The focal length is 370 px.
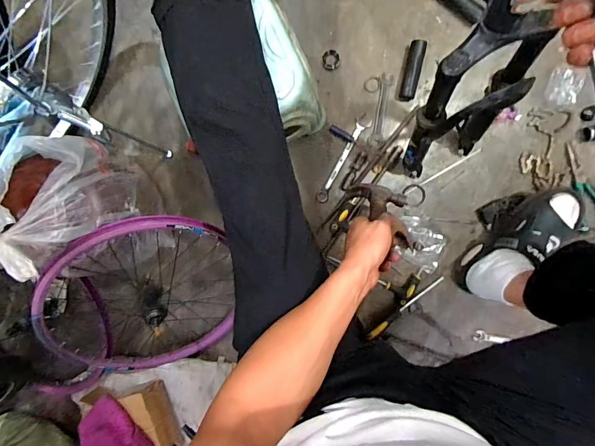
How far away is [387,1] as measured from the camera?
808 mm

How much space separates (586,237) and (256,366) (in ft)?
2.60

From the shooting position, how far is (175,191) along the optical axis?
84.5 centimetres

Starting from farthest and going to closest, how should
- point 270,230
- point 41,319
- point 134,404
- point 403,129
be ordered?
point 403,129 → point 134,404 → point 41,319 → point 270,230

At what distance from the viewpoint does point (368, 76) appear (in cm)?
83.2

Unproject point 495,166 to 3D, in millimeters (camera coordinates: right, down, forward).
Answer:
(424, -122, 851)

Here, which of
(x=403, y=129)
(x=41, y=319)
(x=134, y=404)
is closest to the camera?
(x=41, y=319)

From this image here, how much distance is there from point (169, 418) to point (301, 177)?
1.948ft

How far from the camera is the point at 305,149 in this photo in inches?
32.50

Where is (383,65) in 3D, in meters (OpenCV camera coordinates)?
(0.184, -0.341, 0.825)

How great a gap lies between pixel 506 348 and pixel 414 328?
1.173 feet

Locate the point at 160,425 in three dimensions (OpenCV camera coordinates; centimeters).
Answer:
(-28.3, 41.9, 74.1)

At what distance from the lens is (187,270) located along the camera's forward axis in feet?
2.68

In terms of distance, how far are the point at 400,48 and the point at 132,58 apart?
1.939ft

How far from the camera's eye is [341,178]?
84.0 cm

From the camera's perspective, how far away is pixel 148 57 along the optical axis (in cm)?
82.0

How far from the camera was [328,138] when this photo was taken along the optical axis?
830mm

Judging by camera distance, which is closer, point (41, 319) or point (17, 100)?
point (17, 100)

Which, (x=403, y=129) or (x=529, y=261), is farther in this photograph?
(x=403, y=129)

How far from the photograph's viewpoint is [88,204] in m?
0.56

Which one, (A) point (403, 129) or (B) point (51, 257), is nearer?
(B) point (51, 257)

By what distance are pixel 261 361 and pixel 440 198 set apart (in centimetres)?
60.3

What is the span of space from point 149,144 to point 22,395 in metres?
0.69
